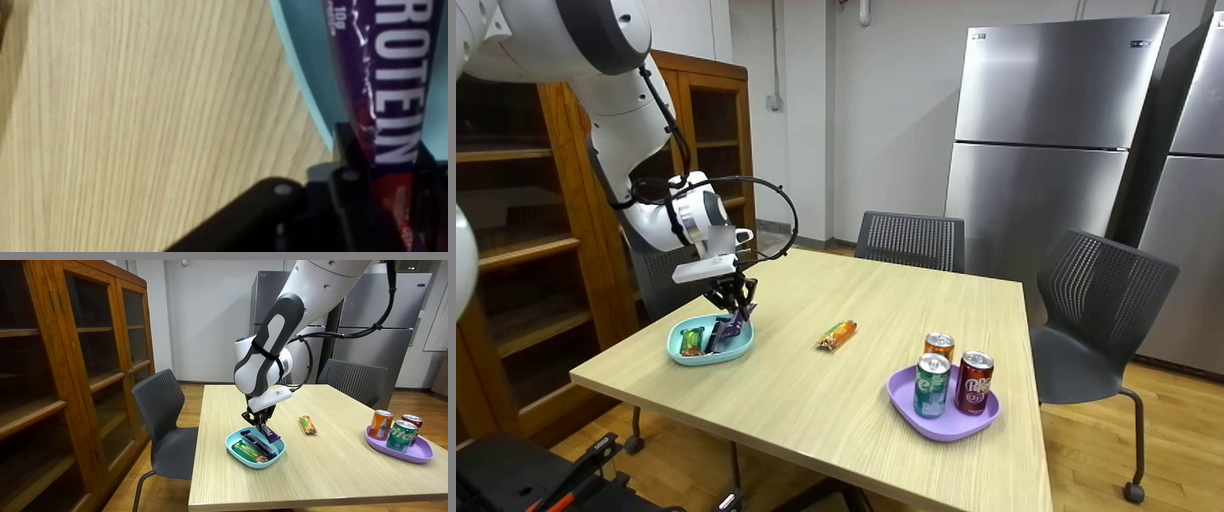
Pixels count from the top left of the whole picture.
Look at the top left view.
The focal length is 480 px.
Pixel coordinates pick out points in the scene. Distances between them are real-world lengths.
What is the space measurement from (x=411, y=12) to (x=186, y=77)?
5.39 inches

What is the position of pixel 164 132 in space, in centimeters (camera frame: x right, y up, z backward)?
(-3.0, -0.3, -25.0)

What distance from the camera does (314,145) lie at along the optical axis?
0.221 m

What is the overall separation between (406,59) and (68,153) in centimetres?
21.3

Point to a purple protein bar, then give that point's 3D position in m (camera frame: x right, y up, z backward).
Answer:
[392,25], at (0.042, 0.025, -0.113)

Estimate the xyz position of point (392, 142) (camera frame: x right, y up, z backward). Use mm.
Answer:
(47, -5, -129)

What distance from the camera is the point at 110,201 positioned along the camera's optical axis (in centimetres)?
28.3

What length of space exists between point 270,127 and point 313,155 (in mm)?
24

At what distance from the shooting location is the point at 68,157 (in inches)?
11.08

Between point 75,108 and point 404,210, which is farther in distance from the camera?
point 75,108

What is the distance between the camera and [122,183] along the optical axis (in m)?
0.275

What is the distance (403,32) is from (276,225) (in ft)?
0.187

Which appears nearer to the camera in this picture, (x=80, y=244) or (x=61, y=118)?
(x=61, y=118)

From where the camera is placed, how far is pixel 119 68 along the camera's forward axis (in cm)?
24.4

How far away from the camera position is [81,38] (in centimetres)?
24.6

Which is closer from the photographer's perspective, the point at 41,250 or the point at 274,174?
the point at 274,174

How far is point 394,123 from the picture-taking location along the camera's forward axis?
0.413 feet

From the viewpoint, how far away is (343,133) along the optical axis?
0.146 m
